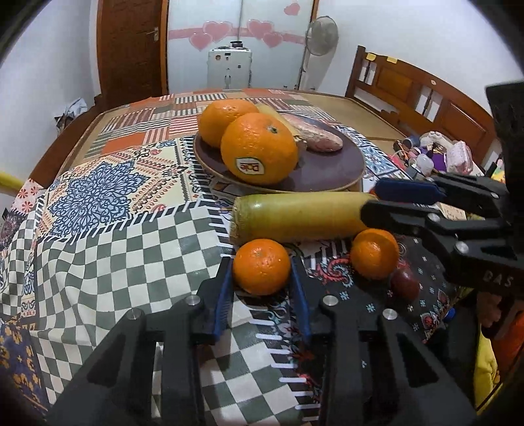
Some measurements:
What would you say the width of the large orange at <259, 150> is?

5.9 cm.

